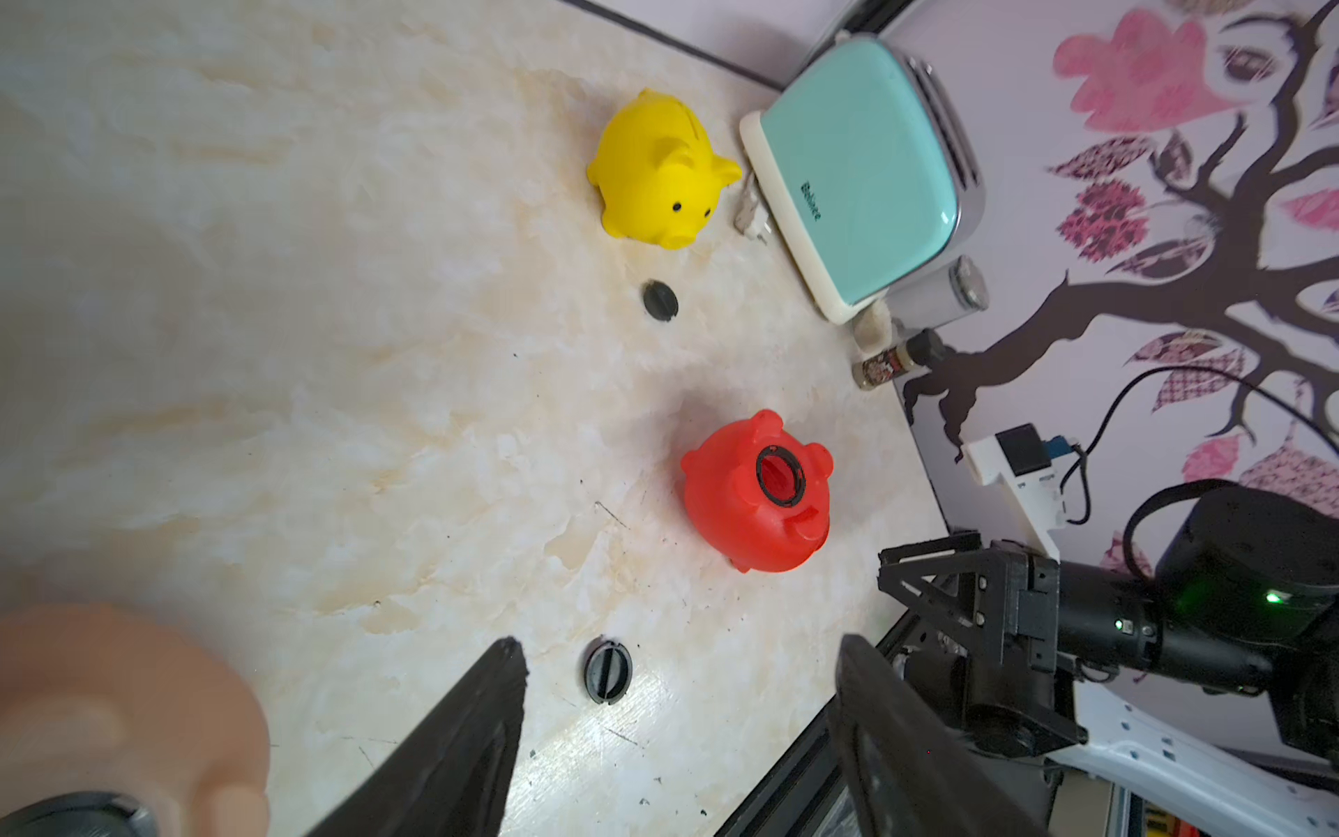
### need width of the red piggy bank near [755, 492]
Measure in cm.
Approximately 11.1 cm

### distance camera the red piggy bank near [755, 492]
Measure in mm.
Approximately 326 mm

